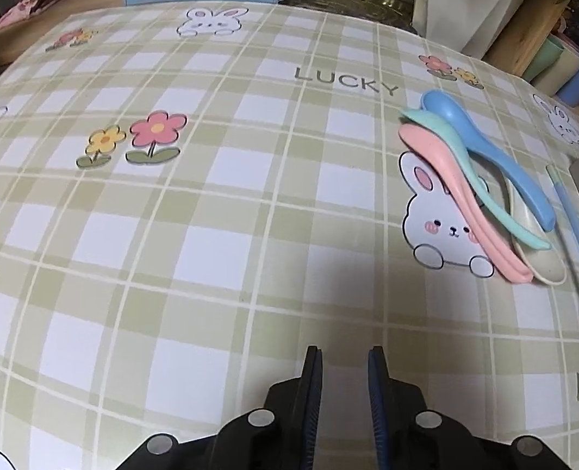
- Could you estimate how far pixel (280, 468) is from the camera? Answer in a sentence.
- It's roughly 6.0 centimeters from the lens.
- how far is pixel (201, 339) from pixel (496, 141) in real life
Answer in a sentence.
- It comes to 28.8 centimeters.
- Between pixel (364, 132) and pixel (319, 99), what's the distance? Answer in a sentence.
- That's roughly 4.8 centimeters.
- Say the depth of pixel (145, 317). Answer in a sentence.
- It's 14.7 centimeters away.
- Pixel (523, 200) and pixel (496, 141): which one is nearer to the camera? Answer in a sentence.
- The nearer one is pixel (523, 200).
